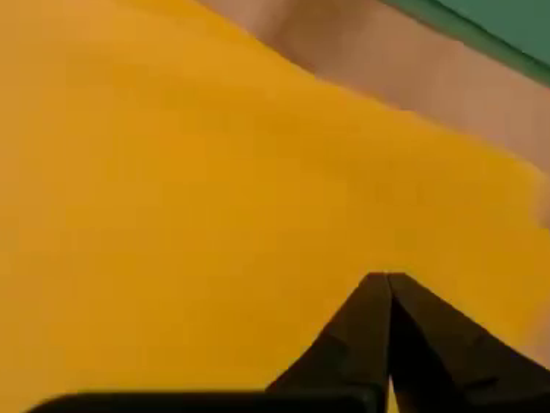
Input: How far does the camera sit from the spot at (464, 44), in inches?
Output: Around 7.1in.
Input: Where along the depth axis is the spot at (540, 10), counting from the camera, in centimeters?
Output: 18.0cm or so.
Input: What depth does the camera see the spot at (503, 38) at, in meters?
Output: 0.179m, roughly.
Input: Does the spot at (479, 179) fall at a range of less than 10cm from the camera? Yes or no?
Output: no
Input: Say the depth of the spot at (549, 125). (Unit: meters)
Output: It's roughly 0.176m from the lens.
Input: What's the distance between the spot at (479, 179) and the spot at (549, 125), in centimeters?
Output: Straight line: 3.8cm.
